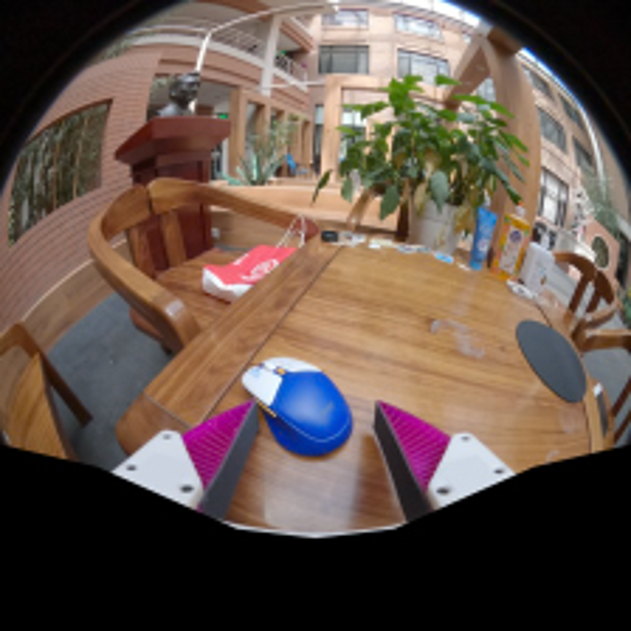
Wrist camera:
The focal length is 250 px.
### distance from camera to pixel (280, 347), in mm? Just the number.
274

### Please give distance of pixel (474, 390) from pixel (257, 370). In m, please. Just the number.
0.235

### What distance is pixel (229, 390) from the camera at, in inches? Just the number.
8.7

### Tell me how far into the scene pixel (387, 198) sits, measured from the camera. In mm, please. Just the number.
840

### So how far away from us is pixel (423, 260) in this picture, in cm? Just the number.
53.0

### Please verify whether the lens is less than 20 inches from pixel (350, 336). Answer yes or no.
yes

